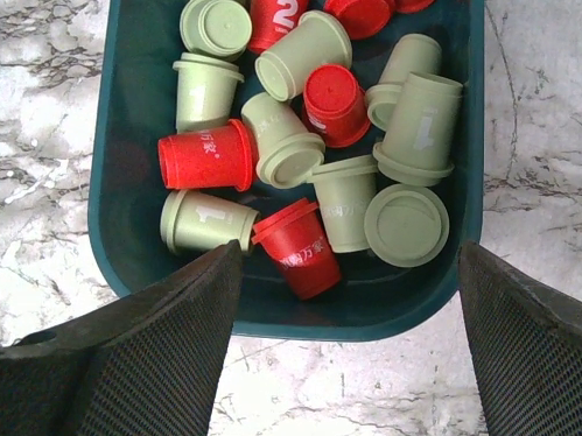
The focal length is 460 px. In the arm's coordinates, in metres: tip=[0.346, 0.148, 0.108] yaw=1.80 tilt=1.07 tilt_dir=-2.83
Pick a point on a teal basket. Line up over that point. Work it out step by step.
Teal basket: pixel (383, 300)
Going straight down, the gripper lands at: (371, 268)
Offset right in the image ≈ 0.009 m
Offset up in the image ≈ -0.015 m
Image right, in the arm's axes = (cos(yaw), sin(yaw)) = (cos(1.80), sin(1.80)) = (-0.227, 0.974)
Image up, in the arm's axes = (-sin(yaw), cos(yaw)) = (-0.974, -0.227)
Move = offset right × image right + offset up × image up = 0.009 × (-0.227, 0.974) + (-0.015) × (-0.974, -0.227) = (0.013, 0.012) m
Target = tip + move = (0.346, 0.148) + (0.013, 0.012) = (0.359, 0.160) m
Distance to move = √(0.013² + 0.012²) = 0.018 m
Lined up to begin with (within 0.02 m)? 0.018 < 0.02, so yes
